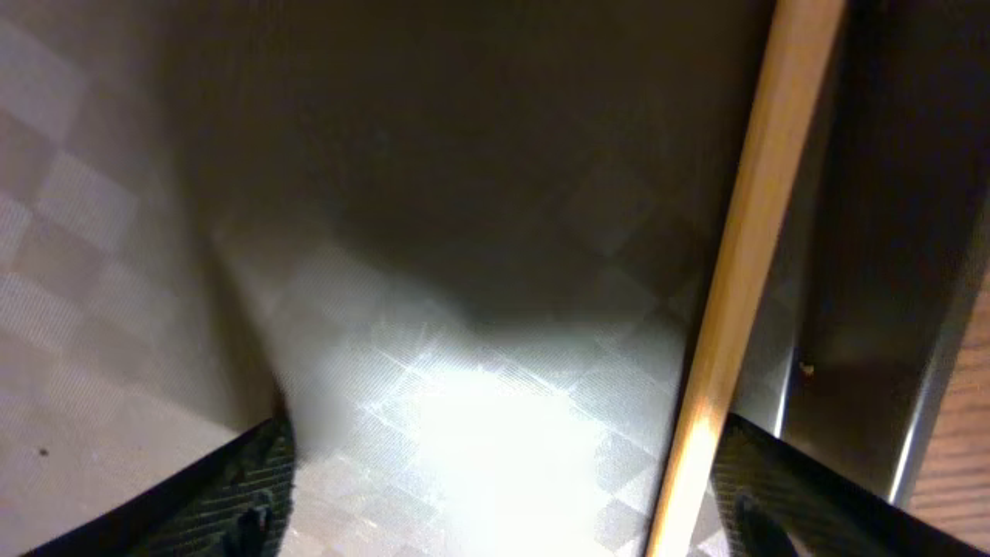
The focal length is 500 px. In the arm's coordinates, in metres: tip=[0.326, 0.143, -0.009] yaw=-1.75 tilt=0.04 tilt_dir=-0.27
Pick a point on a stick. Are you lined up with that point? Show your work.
Stick: pixel (815, 25)
Spot straight below the gripper: (489, 447)
Offset right in the image: about 0.043 m
Offset up in the image: about 0.075 m
Image right, in the arm's axes = (cos(yaw), sin(yaw)) = (cos(-1.75), sin(-1.75)) = (-0.178, -0.984)
Image up, in the arm's axes = (-sin(yaw), cos(yaw)) = (0.984, -0.178)
Move = offset right * image right + offset up * image up = 0.043 * (-0.178, -0.984) + 0.075 * (0.984, -0.178) = (0.066, -0.056) m
Target = tip + move = (0.326, 0.143) + (0.066, -0.056) = (0.392, 0.087) m
Length of the move = sqrt(0.066^2 + (-0.056)^2) = 0.087 m
Lined up (within 0.02 m)? 0.087 >= 0.02, so no
